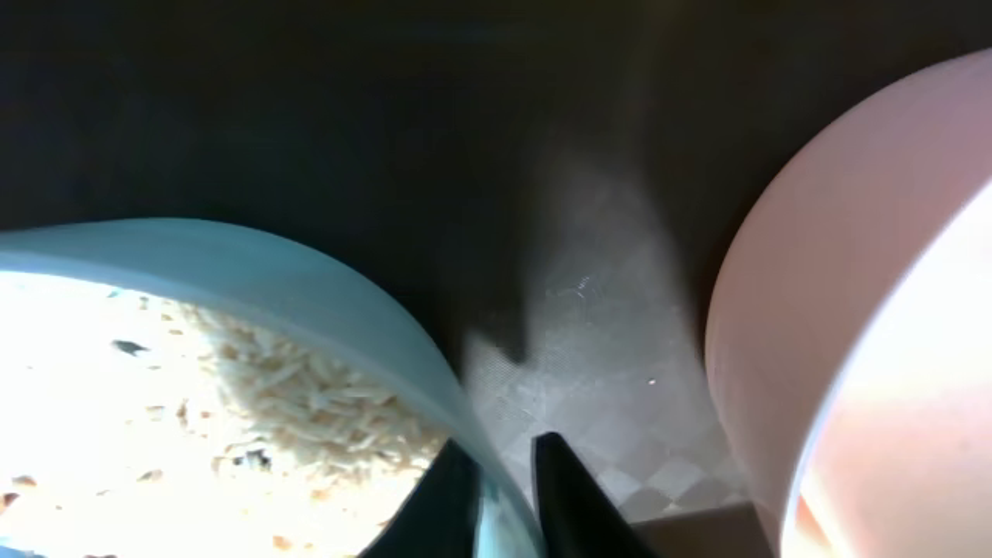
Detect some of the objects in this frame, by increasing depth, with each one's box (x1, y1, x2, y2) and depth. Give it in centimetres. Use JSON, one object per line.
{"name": "pink bowl", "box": [705, 53, 992, 558], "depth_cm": 6.1}
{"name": "white rice grains", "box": [0, 290, 446, 558], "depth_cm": 10.9}

